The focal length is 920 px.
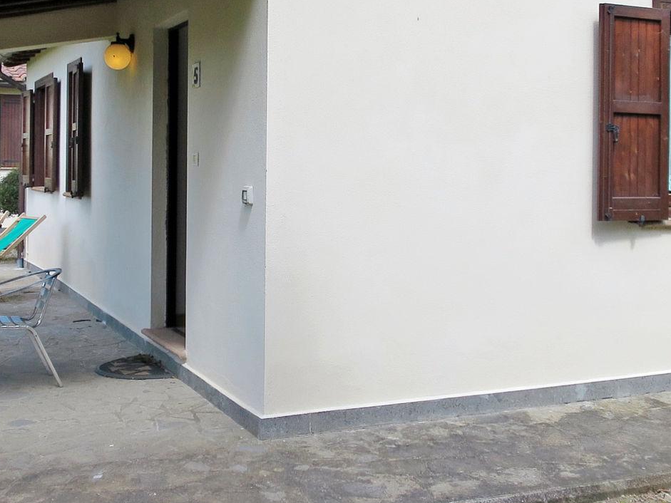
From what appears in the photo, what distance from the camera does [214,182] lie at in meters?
5.94

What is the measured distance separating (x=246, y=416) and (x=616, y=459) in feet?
6.58

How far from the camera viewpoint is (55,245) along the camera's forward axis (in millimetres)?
11665

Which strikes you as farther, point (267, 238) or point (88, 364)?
point (88, 364)

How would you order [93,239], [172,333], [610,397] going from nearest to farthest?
[610,397], [172,333], [93,239]

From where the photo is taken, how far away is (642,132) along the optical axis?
6.01m

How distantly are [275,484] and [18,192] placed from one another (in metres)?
13.0

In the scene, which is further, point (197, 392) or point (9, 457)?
point (197, 392)

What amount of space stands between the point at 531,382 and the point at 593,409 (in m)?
0.41

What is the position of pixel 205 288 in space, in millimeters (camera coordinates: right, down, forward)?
(-871, 233, 6173)

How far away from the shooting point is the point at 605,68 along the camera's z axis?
580 cm

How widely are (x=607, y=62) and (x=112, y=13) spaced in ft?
15.0

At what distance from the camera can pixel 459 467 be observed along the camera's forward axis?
4.79 m

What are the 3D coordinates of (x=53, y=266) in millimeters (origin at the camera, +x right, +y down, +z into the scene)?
(-3658, 180, 11951)

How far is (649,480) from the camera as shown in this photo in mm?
4690

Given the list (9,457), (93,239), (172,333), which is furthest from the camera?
(93,239)

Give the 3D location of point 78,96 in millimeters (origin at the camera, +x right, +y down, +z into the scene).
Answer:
(-2726, -1650, 9614)

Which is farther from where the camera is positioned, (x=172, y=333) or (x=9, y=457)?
(x=172, y=333)

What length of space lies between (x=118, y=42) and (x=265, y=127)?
3.39 m

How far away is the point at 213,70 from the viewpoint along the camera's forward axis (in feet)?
19.5

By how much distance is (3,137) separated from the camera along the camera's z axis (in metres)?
17.4

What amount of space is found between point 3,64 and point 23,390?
25.8 feet

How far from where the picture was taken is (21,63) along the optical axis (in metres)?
12.9
